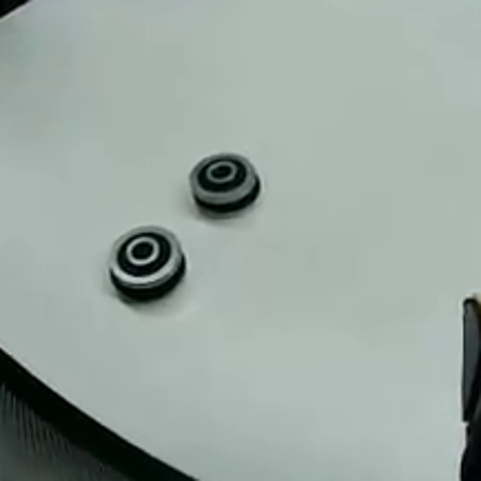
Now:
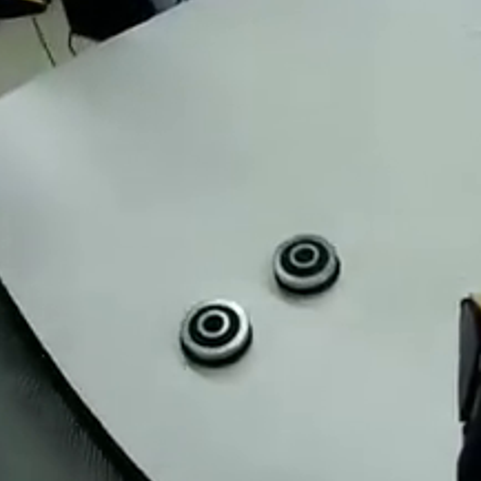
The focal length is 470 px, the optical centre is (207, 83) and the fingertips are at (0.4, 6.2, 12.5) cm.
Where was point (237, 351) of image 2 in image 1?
[171, 279]
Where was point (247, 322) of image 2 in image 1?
[177, 247]
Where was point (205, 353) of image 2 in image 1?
[136, 283]
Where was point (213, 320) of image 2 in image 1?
[142, 247]
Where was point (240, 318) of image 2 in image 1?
[170, 243]
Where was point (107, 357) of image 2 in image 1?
[34, 309]
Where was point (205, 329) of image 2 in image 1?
[134, 257]
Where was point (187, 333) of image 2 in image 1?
[115, 264]
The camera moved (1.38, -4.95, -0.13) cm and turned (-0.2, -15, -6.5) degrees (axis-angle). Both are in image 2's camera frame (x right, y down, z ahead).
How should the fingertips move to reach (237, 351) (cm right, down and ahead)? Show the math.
In image 1: (171, 279)
Lens distortion: too large to triangulate
Depth by eye ≈ 23.9 cm
Right of the camera ≈ 1.7 cm
Down from the camera ≈ 15.5 cm
From the fingertips = (right, down, depth) - fingertips = (1.7, 15.5, 23.9) - (0.4, 6.2, 12.5) = (1.3, 9.3, 11.4) cm
If I closed now, would that point be between the fingertips? no
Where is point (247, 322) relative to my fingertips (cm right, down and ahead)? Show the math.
In image 1: (177, 247)
Lens distortion: too large to triangulate
Depth by eye ≈ 24.9 cm
Right of the camera ≈ 2.3 cm
Down from the camera ≈ 14.0 cm
From the fingertips = (right, down, depth) - fingertips = (2.3, 14.0, 24.9) - (0.4, 6.2, 12.5) = (1.9, 7.8, 12.4) cm
If I closed now, would that point be between the fingertips? no
